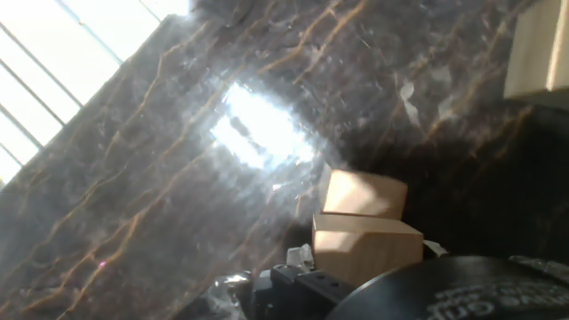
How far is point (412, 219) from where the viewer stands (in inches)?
11.85

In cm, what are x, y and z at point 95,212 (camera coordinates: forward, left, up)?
(30.9, 14.9, -3.8)

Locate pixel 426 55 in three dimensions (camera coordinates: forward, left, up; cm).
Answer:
(29.7, -10.0, 7.9)

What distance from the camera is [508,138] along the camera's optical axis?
0.297m

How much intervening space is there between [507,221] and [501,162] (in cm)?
4.4

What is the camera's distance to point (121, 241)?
12.17 inches

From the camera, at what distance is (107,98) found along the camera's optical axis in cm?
30.7

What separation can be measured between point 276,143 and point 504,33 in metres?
0.185

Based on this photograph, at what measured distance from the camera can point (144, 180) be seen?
307mm

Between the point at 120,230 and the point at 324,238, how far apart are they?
195 millimetres

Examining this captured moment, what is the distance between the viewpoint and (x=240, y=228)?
306 millimetres

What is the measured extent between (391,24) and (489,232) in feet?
0.556

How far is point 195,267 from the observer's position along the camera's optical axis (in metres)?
0.308

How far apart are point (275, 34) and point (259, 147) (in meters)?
0.085

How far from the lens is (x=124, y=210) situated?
30.8 cm

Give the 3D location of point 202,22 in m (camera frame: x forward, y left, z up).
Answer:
(0.302, 0.066, 0.105)

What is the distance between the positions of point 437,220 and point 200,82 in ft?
0.673

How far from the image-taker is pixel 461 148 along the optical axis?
29.8 centimetres
